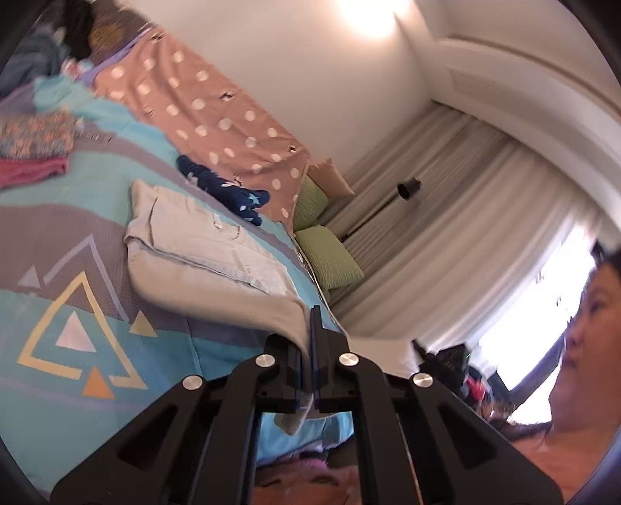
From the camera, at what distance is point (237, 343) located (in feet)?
1.085

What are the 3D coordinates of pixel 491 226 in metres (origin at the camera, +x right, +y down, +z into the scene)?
(1.225, -0.181, 1.249)

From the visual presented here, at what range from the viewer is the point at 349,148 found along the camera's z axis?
1.890m

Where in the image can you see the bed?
(46, 272)

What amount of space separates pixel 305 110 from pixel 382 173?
0.803 metres

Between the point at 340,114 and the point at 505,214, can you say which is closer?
the point at 505,214

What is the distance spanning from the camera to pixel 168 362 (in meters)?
0.211

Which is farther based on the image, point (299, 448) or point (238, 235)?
point (238, 235)

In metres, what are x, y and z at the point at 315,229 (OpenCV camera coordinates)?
(0.053, -0.178, 1.773)

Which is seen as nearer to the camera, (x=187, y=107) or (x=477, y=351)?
(x=187, y=107)

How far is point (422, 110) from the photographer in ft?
5.932

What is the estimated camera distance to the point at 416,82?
5.253ft

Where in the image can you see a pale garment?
[202,241]

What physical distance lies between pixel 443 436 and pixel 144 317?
0.956 ft

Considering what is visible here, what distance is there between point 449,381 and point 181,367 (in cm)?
45.6

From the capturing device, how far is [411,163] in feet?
5.619

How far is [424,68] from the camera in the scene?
1463 mm

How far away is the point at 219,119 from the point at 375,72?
4.224 feet

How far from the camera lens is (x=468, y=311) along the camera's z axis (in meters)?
1.168
